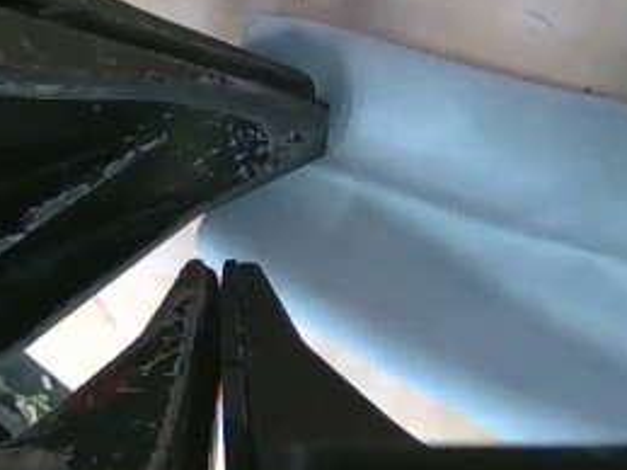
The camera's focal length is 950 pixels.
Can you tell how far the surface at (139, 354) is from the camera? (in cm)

That's 10.4 cm.

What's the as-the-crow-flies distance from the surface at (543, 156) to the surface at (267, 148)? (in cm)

My estimate is 4.6 cm.

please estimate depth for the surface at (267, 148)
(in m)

About 0.165 m.

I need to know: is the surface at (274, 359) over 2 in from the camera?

Yep.

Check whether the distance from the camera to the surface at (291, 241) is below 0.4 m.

Yep.

